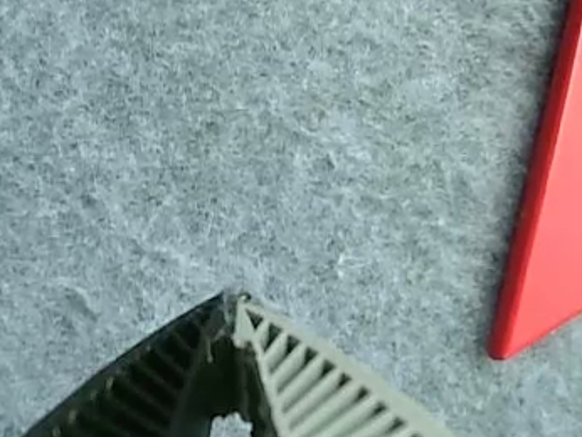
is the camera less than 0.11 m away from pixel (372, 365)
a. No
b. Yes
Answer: a. No
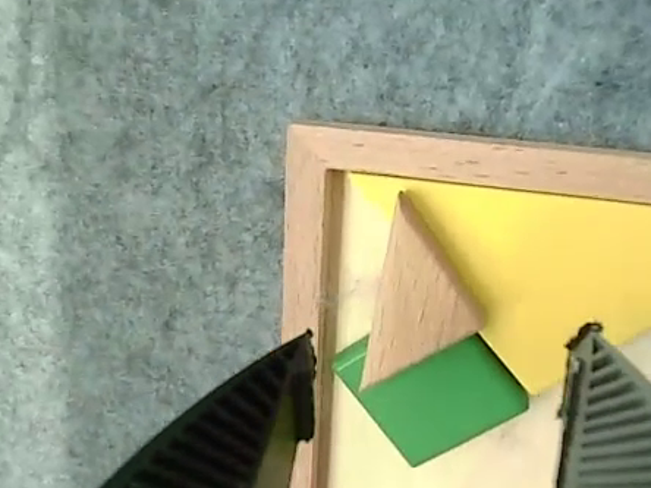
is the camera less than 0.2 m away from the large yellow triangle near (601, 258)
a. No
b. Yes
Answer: b. Yes
